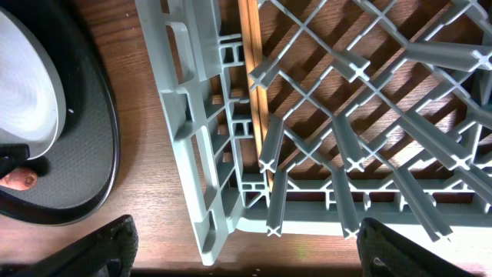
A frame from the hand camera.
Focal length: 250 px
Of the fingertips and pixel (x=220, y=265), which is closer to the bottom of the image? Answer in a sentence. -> Pixel (x=220, y=265) is closer to the bottom edge than the fingertips.
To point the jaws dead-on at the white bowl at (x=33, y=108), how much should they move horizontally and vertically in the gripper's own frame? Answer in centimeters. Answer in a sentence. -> It's 25.4 centimeters left and 2.0 centimeters down in the gripper's frame.
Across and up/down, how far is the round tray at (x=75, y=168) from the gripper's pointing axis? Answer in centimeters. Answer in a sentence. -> To center the round tray at (x=75, y=168) on the tool axis, the gripper moves 22.2 centimeters left and 10.1 centimeters down.
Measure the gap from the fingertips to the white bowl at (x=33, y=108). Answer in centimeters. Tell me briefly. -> 33.0 centimeters, roughly.
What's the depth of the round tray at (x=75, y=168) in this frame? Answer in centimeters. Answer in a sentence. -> It's about 32.5 centimeters away.
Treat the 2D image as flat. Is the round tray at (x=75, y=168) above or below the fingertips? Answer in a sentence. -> The round tray at (x=75, y=168) appears above the fingertips in the 2D image.
